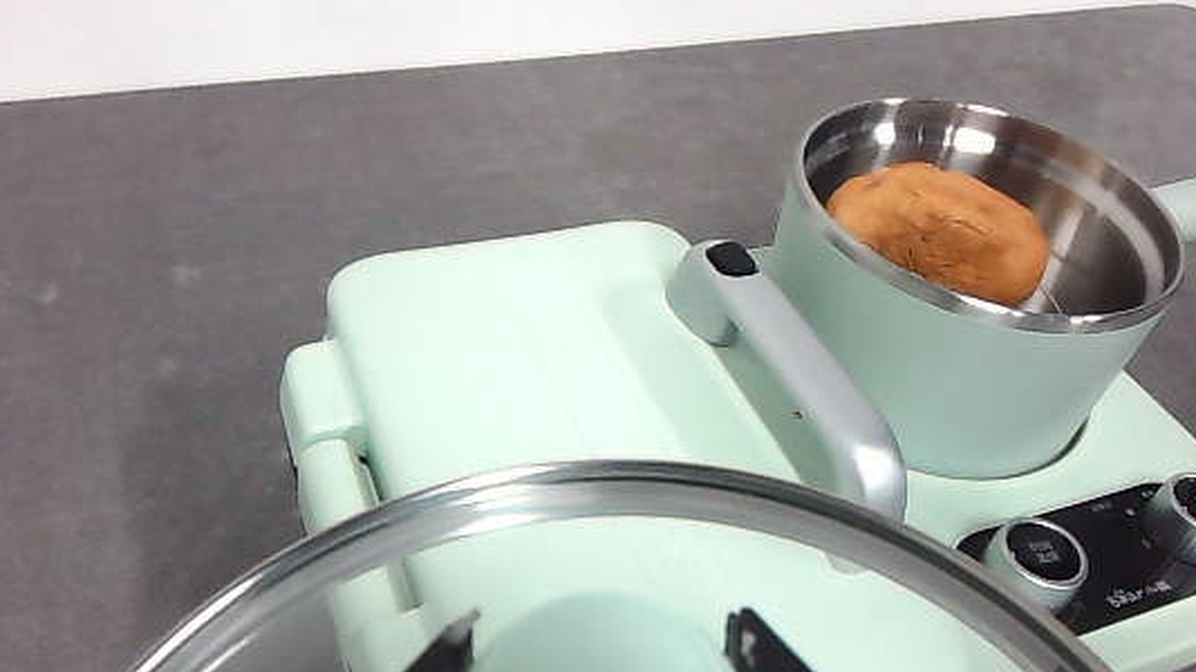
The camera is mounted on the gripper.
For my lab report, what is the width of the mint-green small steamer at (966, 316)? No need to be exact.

14 centimeters.

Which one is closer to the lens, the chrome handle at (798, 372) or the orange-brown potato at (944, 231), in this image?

The chrome handle.

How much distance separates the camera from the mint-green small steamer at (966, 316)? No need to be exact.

36 centimeters.

